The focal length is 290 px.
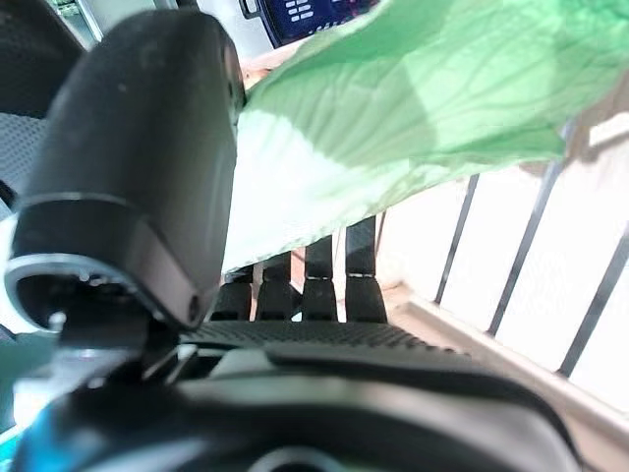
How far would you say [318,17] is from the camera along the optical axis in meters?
0.677

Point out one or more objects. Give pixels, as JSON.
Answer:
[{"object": "green leaves", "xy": [413, 88]}]
